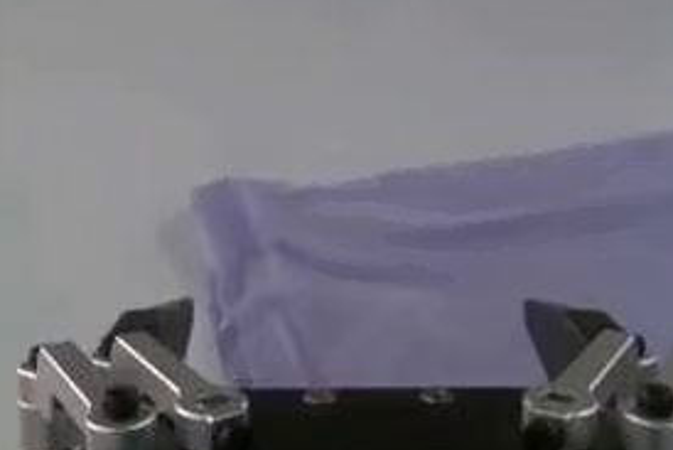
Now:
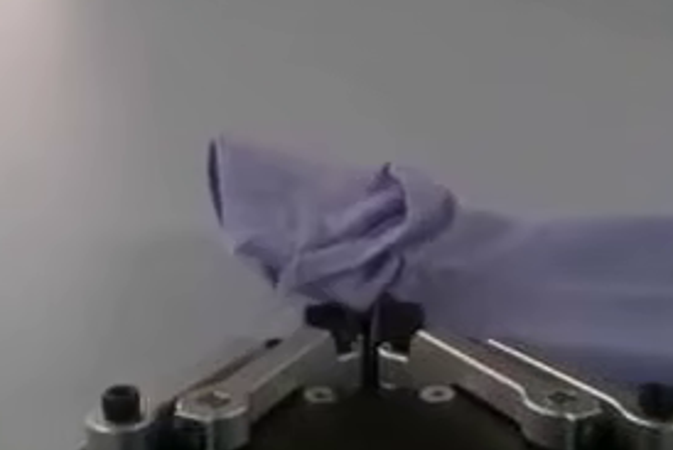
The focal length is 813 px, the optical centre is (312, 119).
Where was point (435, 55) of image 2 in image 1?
[276, 194]
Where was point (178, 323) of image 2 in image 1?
out of view
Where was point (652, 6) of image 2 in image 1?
[477, 65]
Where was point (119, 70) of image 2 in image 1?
out of view
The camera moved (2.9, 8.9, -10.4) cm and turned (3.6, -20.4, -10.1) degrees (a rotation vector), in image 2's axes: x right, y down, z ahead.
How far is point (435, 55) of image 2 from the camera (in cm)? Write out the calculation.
Same point in image 1: (276, 194)
Lens distortion: small
Corrected for the turn = (276, 194) rotated by (-3.6, 20.4, 10.1) degrees = (555, 270)
Parallax in y = 270 - 55 = 215 px
Pixels from centre = 270 - 119 = 151 px
Depth = (focal length · move down - pixels from centre · move ahead) / parallax = (813 · 8.9 - 151 · (-10.4)) / 215 = (7235.7 - (-1570.4)) / 215 = 8806.1 / 215 = 41.0 cm
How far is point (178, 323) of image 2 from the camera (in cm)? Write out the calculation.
Same point in image 1: out of view, so can't triangulate
Estimated depth ≈ 25.8 cm
